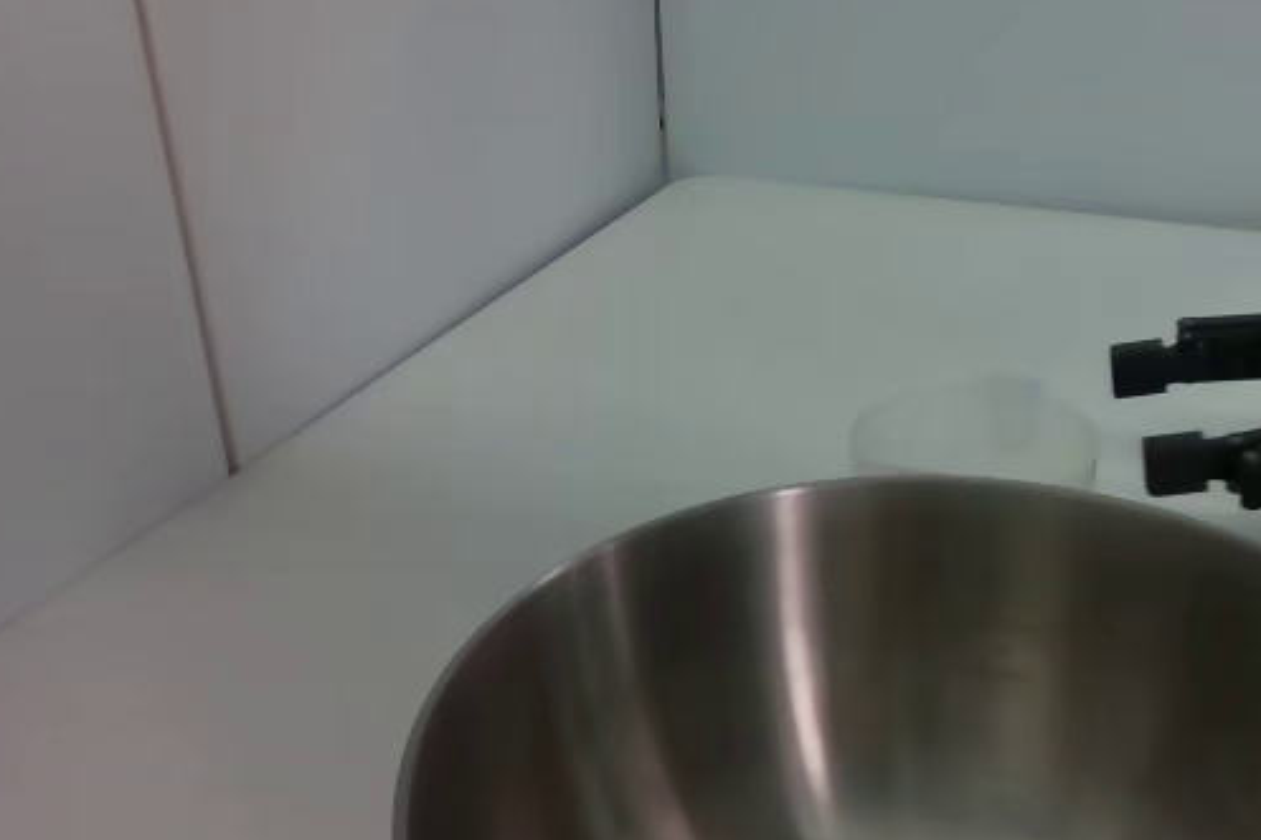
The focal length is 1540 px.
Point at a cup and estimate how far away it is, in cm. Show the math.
Location: (975, 437)
Edge pixels: (859, 418), (1100, 435)
Apparent size = √((1100 − 859)² + (435 − 418)²) = 242 px
Physical size ≈ 9.3 cm
Distance = focal length × physical size / apparent size = 1540 × 9.3 / 242 = 59.2 cm
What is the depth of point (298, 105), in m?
0.604
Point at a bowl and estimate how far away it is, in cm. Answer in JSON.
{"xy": [950, 754], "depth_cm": 40.8}
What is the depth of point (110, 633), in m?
0.517
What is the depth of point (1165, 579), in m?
0.386
